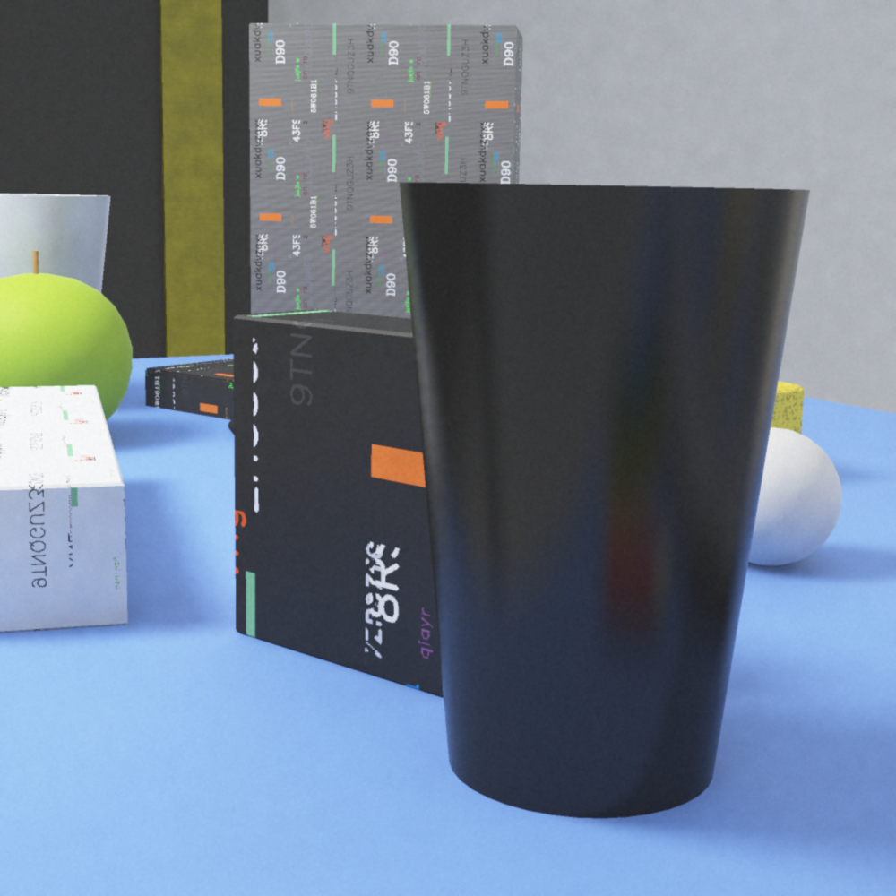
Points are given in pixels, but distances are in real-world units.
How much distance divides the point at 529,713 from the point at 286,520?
0.108 meters

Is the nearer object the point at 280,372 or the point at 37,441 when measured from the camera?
the point at 280,372

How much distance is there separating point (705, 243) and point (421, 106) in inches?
25.53

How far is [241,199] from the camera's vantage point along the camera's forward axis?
3872mm

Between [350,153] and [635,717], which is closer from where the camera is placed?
[635,717]

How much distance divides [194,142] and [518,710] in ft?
11.700

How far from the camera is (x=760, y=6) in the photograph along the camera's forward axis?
9.852 feet

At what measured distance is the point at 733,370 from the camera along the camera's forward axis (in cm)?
24.3

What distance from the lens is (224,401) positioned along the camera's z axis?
0.694m

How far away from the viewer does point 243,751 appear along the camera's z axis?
0.287 meters

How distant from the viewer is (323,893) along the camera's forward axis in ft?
0.755

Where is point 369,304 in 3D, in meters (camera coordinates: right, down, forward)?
(-0.049, -0.090, 0.880)

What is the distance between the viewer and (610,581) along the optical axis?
0.809 ft

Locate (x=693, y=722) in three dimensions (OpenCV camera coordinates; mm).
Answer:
(46, 51, 262)

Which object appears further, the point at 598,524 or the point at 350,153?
the point at 350,153

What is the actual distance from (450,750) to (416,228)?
10.3 centimetres

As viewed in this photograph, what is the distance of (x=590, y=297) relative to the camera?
23.3 centimetres

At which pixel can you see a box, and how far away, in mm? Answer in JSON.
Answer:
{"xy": [333, 494], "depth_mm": 333}
